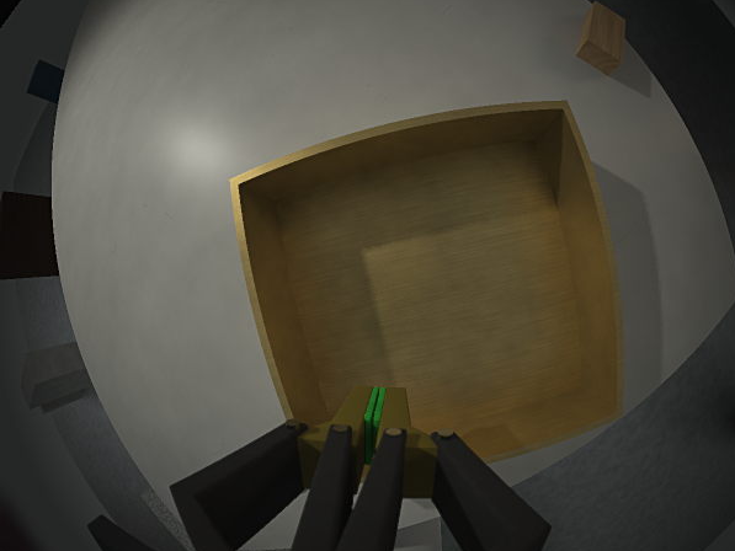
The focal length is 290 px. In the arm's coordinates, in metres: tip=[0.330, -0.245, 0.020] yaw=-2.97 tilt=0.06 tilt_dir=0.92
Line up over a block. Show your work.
Block: at (601, 42)
Spot straight below the gripper: (390, 369)
Gap right in the picture ≈ 0.157 m
Gap up in the picture ≈ 0.243 m
Picture right, in the arm's axes = (cos(yaw), sin(yaw)) = (cos(-2.97), sin(-2.97)) = (-0.985, -0.171)
Picture up, in the arm's axes = (-sin(yaw), cos(yaw)) = (0.171, -0.985)
Move = gap right * picture right + gap up * picture up = 0.157 * (-0.985, -0.171) + 0.243 * (0.171, -0.985) = (-0.113, -0.266) m
New position = tip + move = (0.330, -0.245) + (-0.113, -0.266) = (0.217, -0.511) m
Distance to move = sqrt((-0.113)^2 + (-0.266)^2) = 0.289 m
Lined up already (within 0.02 m)? 0.289 >= 0.02, so no
